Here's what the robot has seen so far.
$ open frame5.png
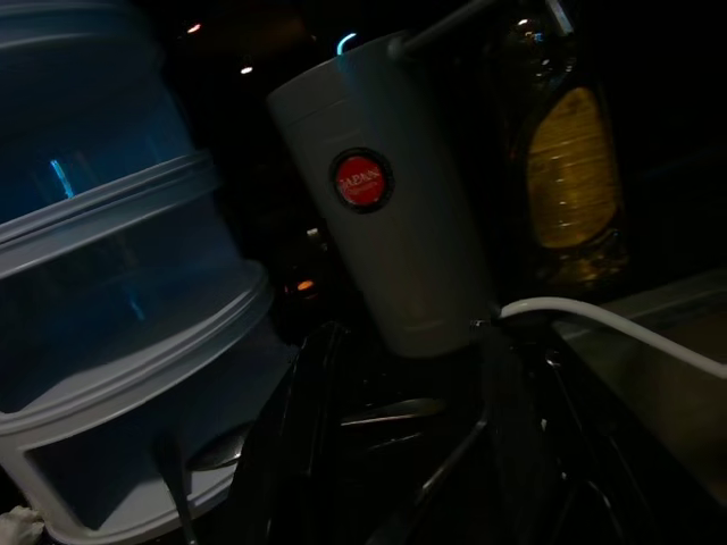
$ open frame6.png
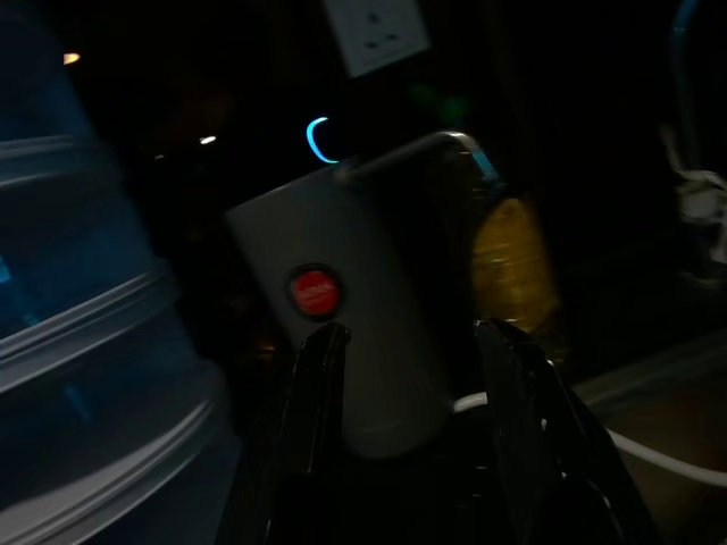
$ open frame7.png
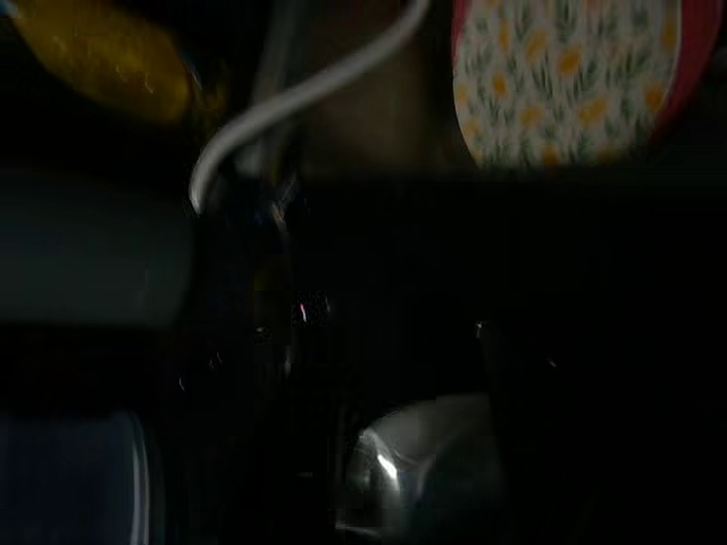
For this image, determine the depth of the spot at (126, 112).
0.362 metres
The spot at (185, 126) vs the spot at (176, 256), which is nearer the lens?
the spot at (176, 256)
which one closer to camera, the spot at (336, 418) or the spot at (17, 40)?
the spot at (336, 418)
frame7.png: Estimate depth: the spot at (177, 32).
0.385 metres
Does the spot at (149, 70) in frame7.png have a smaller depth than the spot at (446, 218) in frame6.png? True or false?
true
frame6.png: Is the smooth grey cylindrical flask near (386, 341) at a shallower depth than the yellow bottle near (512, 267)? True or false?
true
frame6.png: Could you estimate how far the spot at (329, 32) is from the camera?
0.418 metres
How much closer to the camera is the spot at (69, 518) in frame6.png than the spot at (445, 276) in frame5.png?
0.102 metres
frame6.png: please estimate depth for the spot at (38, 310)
0.389 metres
